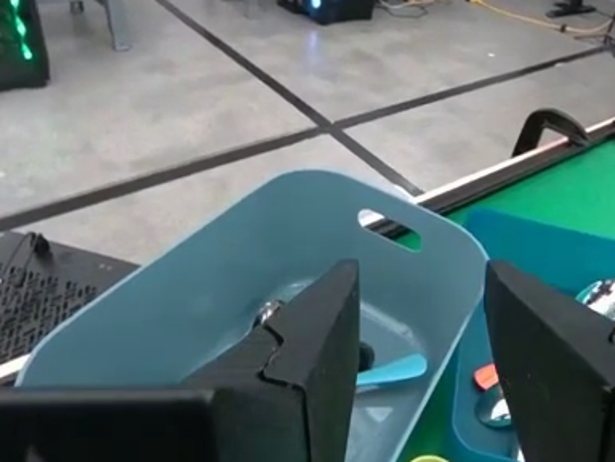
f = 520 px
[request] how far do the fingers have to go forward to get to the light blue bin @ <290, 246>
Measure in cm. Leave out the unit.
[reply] 29.4
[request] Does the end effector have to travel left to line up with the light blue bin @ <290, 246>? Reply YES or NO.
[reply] YES
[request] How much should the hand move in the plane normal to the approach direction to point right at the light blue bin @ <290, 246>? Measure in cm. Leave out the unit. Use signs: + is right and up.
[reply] (-8.2, -13.4)
